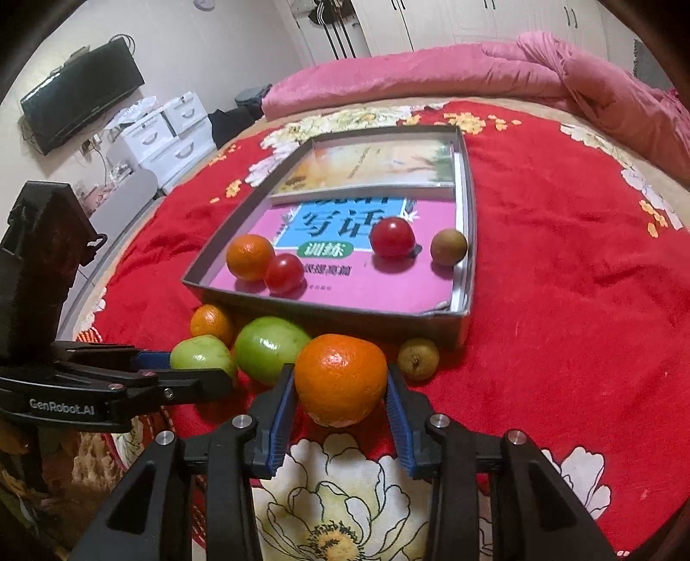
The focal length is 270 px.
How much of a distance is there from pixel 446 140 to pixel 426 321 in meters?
0.285

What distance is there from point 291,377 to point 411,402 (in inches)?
2.00

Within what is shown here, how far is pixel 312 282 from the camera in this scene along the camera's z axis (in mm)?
197

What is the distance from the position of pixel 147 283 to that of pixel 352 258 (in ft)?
0.927

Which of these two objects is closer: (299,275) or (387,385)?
(387,385)

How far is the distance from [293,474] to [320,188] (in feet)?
0.836

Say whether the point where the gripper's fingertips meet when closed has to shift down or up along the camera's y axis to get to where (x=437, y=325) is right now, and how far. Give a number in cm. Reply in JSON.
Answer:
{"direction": "up", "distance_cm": 2.5}

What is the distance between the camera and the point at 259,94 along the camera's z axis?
1592mm

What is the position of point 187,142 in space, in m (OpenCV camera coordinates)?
(-0.878, -0.907, 1.108)

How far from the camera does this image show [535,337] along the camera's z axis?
123mm

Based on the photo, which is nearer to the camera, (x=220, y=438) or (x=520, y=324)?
(x=220, y=438)

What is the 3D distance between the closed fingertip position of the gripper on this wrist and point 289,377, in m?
0.033

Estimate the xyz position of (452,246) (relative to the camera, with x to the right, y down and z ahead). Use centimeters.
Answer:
(7.0, -3.6, 15.5)

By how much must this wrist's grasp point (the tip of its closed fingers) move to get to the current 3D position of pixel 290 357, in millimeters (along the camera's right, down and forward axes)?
(-29, -7, 9)

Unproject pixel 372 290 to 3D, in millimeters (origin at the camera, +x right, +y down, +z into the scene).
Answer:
(21, -8, 178)

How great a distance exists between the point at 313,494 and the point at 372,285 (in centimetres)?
13.7

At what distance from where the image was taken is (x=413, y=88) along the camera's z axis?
491mm

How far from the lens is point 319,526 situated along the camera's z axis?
0.101m

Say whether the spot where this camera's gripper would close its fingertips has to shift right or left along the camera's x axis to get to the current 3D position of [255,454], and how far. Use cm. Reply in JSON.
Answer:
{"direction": "left", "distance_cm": 2.6}

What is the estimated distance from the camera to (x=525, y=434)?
0.061m

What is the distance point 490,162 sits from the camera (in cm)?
23.6

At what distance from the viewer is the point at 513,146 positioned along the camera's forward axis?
238 mm

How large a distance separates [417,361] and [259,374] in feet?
0.287

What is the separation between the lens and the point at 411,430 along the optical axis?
7.4 centimetres

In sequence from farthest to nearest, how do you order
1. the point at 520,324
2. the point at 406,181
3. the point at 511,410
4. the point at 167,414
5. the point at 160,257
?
the point at 160,257, the point at 406,181, the point at 167,414, the point at 520,324, the point at 511,410

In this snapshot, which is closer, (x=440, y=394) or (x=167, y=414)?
(x=440, y=394)

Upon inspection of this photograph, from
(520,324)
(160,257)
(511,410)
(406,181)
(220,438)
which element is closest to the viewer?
(220,438)
